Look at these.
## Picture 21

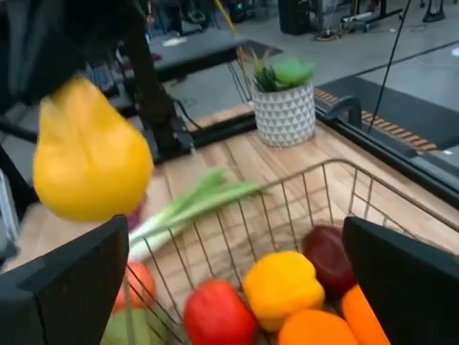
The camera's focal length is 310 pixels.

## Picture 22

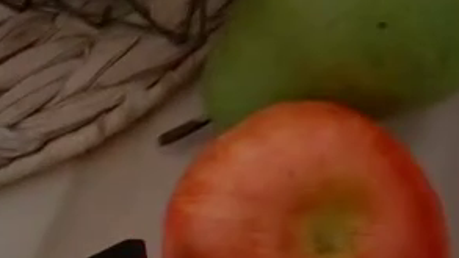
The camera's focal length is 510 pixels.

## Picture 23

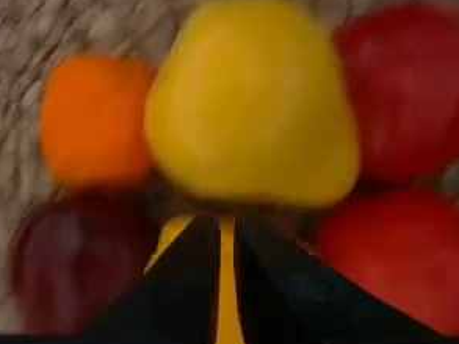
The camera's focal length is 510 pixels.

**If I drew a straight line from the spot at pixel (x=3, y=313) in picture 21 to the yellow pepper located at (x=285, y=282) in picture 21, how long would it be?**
30.7 cm.

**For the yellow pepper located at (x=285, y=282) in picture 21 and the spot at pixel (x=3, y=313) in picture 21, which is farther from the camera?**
The yellow pepper located at (x=285, y=282) in picture 21.

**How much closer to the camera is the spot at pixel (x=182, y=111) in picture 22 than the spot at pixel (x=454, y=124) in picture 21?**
189.2 cm.

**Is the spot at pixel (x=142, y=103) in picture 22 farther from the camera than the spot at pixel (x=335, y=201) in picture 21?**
No.

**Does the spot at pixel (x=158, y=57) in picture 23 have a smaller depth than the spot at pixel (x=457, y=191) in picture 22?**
No.

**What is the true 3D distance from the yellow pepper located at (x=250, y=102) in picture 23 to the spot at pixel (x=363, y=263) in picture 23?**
9.0 cm.

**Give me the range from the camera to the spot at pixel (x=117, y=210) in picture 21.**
19.0 cm.

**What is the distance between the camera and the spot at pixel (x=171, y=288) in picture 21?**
43.7 cm.

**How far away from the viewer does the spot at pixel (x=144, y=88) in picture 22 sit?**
18.4 cm.

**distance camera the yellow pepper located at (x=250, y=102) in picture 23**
16.4 cm.

